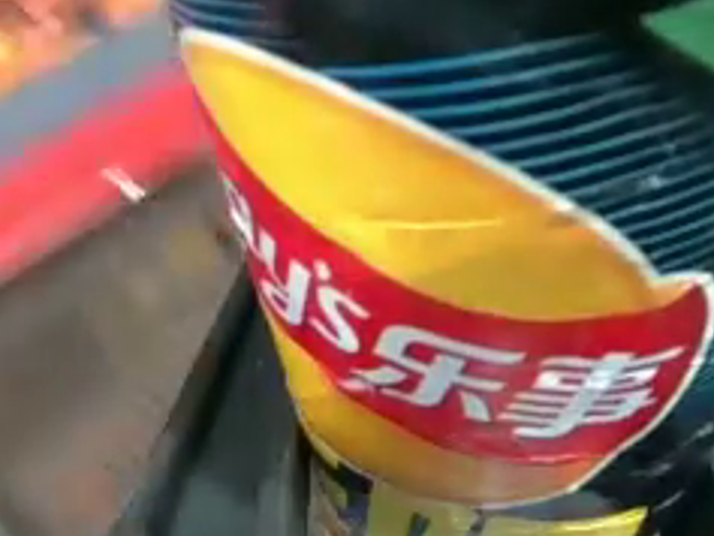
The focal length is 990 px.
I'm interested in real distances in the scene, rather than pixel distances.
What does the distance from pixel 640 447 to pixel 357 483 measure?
0.025 meters

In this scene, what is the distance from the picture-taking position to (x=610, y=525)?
8.5 centimetres

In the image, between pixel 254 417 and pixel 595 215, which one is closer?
pixel 595 215

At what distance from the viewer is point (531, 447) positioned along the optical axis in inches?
2.87

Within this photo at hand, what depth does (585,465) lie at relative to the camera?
75 millimetres

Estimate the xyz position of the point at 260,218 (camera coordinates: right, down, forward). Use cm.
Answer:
(-0.6, -0.3, 6.8)

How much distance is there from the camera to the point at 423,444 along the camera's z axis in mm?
75

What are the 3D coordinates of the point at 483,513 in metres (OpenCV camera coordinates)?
(0.011, 0.020, 0.081)

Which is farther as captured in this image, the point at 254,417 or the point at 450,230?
the point at 254,417

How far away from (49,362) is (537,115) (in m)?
0.478

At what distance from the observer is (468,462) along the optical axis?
75mm

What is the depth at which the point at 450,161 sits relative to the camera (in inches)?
2.10

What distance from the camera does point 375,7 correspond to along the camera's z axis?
0.048 meters

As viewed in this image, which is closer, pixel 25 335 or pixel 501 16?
pixel 501 16

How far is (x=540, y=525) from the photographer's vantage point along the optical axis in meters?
0.083

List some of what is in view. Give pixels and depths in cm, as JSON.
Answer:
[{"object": "chip canister", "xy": [474, 323], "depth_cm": 6.3}]

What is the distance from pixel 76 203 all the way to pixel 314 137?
0.433 meters
